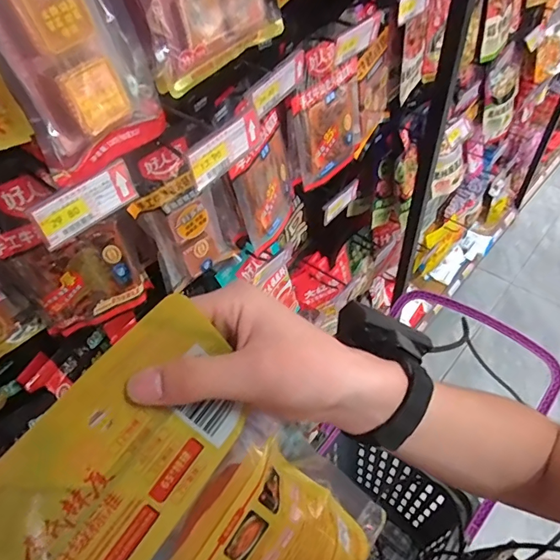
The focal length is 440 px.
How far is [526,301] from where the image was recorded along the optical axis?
1.88 metres

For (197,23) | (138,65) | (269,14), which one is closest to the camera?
(138,65)

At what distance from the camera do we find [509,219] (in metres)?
2.03

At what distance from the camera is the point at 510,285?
1.92 m

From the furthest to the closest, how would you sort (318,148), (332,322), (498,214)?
1. (498,214)
2. (332,322)
3. (318,148)

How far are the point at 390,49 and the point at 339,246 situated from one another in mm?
476

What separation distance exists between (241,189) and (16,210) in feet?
0.90

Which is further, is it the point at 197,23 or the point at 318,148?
the point at 318,148

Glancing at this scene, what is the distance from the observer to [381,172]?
102.5 cm

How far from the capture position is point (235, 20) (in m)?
0.51

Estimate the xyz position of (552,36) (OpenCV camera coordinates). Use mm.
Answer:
(864, -773, 1399)

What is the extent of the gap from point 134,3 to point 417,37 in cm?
65.6

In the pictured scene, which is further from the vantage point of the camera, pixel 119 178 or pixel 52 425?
pixel 119 178

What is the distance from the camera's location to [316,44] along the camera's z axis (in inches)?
25.95

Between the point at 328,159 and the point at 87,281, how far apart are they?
43.9 centimetres

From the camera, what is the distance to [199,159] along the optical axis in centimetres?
41.7

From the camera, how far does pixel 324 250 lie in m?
1.14

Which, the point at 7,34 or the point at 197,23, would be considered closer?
the point at 7,34

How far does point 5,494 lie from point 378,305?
4.769ft

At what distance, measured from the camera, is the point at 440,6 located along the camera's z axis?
90.2 cm

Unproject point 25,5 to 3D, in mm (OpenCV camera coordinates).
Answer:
(-184, -198, 318)

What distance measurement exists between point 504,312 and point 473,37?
1232mm

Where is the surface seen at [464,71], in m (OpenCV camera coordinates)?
(0.473, -0.534, 1.127)
